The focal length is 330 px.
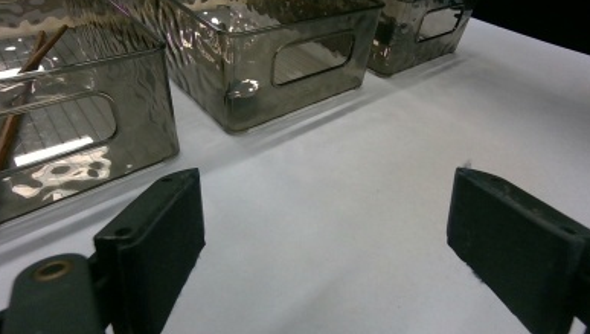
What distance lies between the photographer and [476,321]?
0.159 m

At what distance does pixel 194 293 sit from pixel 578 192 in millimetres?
269

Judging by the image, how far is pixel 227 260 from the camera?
172 millimetres

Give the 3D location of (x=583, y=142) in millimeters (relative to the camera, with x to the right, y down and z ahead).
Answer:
(256, -22, 287)

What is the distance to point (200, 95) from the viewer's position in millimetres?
260

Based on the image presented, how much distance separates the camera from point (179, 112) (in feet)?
0.872

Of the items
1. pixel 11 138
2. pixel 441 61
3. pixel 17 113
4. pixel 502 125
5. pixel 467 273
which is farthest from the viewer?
pixel 441 61

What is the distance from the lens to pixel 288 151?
24.1 centimetres

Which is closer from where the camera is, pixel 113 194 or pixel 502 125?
pixel 113 194

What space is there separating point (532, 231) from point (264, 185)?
0.162 meters

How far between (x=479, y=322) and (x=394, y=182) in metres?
0.097

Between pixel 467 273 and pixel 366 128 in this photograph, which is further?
pixel 366 128

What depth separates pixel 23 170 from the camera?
16.2 centimetres

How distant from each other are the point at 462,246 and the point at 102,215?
180mm

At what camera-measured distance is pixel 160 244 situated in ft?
0.234

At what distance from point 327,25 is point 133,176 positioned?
168 mm

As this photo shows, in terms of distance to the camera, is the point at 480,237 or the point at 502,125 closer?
the point at 480,237

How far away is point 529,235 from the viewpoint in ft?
0.225

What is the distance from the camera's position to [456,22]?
1.205 feet

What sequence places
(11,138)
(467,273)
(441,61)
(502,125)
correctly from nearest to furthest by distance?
(467,273) < (11,138) < (502,125) < (441,61)

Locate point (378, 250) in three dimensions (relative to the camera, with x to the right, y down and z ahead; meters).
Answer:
(0.047, 0.047, 0.184)

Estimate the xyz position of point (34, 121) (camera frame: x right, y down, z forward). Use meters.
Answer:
(-0.183, -0.032, 0.234)

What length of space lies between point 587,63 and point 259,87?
18.67 inches
